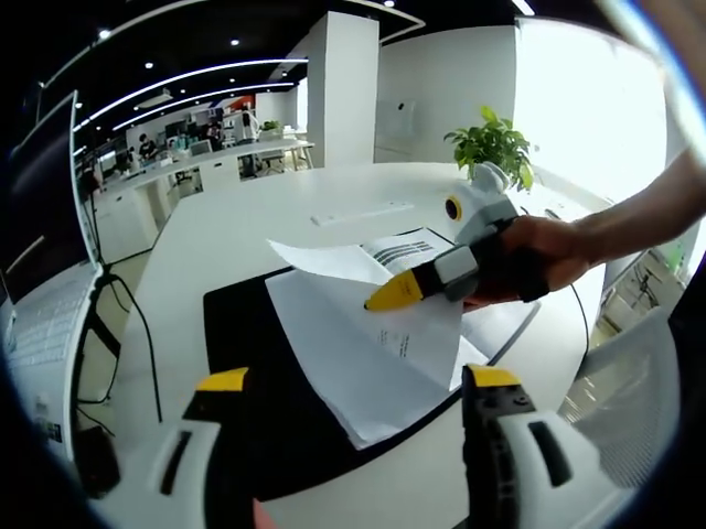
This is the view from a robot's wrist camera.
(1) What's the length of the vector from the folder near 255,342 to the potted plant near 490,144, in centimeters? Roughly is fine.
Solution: 94 centimeters.
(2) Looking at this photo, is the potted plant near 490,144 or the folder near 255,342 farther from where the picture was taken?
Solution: The potted plant.
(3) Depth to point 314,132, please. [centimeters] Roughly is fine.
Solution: 264 centimeters.
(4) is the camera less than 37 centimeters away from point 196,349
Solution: Yes.
